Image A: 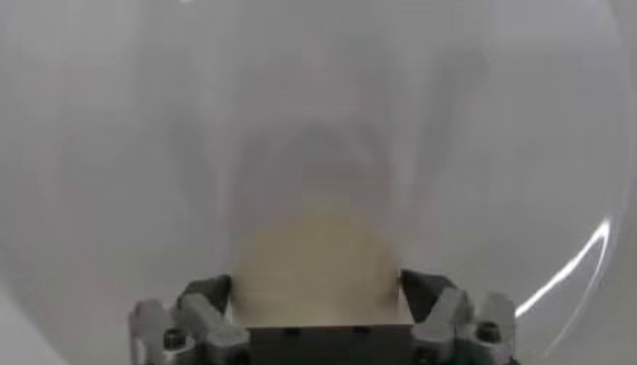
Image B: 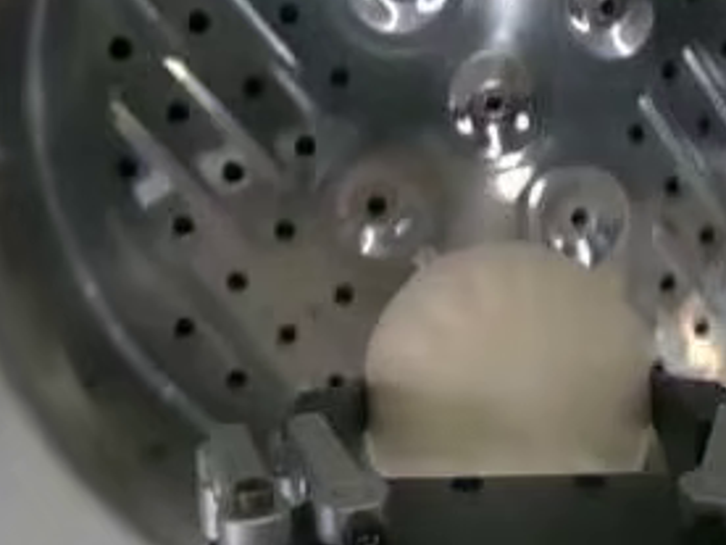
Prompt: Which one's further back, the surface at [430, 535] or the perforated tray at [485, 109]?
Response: the perforated tray at [485, 109]

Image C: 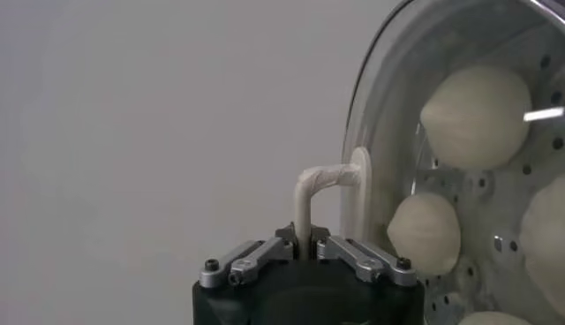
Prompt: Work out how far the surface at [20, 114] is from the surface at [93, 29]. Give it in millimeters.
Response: about 188 millimeters

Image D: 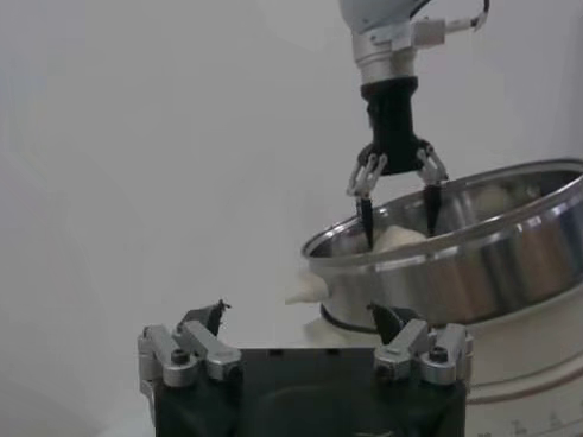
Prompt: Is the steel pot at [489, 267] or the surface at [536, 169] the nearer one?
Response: the steel pot at [489, 267]

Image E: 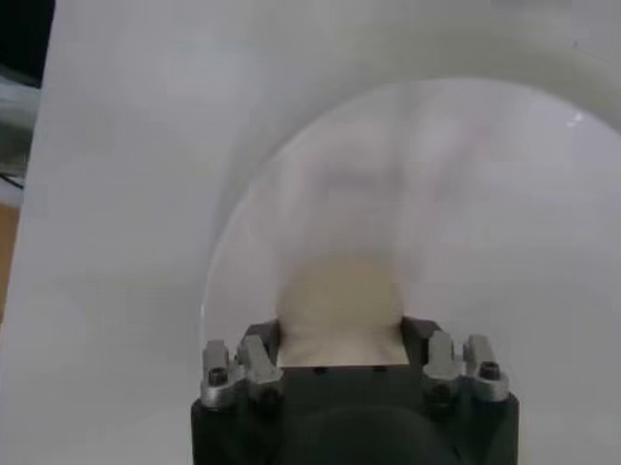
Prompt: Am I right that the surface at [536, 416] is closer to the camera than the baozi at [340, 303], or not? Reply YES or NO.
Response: NO

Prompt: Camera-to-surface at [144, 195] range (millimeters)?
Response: about 285 millimeters

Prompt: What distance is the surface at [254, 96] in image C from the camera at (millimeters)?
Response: about 534 millimeters

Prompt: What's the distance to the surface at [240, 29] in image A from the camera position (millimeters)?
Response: about 237 millimeters

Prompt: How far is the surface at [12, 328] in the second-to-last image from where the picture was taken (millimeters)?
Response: about 605 millimeters

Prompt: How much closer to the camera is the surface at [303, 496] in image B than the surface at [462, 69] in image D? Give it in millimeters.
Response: 681 millimeters

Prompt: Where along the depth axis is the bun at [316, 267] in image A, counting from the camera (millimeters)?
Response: about 234 millimeters

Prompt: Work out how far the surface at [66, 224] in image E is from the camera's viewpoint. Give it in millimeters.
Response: about 283 millimeters

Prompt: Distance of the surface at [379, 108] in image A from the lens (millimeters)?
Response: about 247 millimeters

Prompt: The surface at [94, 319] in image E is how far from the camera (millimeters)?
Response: about 279 millimeters

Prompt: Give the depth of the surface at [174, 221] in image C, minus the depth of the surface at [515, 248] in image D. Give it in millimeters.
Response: 208 millimeters

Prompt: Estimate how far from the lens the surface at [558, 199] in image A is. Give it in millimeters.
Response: about 257 millimeters

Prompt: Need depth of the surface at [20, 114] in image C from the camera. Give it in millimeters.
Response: about 486 millimeters

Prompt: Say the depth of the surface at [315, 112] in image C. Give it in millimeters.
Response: about 541 millimeters

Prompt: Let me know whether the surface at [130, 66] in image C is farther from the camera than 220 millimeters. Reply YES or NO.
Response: YES

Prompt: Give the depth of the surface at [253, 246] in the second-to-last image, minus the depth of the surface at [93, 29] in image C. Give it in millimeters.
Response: 209 millimeters

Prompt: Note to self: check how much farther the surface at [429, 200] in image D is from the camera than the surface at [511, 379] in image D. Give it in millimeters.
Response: about 213 millimeters

